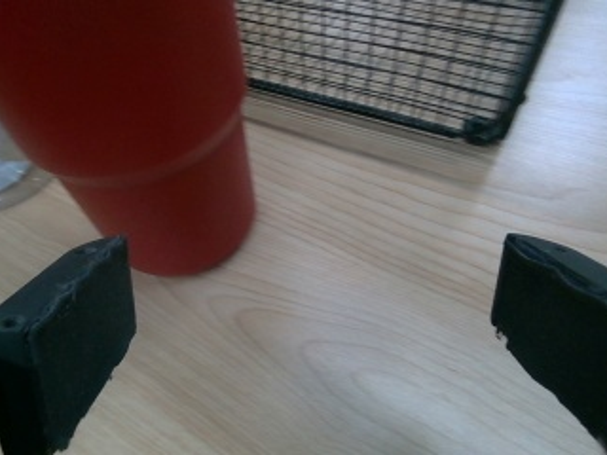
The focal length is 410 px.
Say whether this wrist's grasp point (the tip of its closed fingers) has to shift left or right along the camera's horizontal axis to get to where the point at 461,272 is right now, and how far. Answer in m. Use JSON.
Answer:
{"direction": "right", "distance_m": 0.066}

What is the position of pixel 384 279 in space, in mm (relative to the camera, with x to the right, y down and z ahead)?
(34, 22, 179)

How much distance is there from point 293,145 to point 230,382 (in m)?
0.136

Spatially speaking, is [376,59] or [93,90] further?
[376,59]

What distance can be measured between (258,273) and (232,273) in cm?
1.2

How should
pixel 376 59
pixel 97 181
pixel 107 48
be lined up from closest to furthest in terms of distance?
pixel 107 48 → pixel 97 181 → pixel 376 59

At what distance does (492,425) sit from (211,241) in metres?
0.122

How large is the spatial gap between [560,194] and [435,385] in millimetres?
117

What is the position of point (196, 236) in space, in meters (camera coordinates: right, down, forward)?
(-0.043, 0.003, 0.162)

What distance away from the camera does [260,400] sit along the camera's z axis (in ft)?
0.495

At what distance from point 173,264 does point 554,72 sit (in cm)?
25.9

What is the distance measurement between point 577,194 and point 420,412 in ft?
0.435

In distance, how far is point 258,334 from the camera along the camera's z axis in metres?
0.167

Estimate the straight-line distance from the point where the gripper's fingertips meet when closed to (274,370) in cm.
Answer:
6.7

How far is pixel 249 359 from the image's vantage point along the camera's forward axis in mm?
161

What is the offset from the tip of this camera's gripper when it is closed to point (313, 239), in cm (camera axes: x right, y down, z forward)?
(0.3, -0.1, 8.1)

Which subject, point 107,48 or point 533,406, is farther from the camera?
point 533,406

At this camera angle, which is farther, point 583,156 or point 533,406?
point 583,156

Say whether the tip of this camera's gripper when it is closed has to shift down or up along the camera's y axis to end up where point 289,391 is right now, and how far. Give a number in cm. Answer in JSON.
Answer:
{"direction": "down", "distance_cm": 5.4}

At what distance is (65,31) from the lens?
0.089 meters

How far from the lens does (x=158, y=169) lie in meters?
0.128

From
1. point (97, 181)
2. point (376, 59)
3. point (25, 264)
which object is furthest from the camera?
point (376, 59)

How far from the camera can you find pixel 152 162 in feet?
0.405

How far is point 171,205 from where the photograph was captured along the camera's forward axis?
14.4 centimetres

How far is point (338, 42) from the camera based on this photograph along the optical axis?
30.6 cm

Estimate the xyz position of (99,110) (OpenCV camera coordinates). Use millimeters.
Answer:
(-54, -31, 106)

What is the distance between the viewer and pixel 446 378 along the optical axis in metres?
0.152
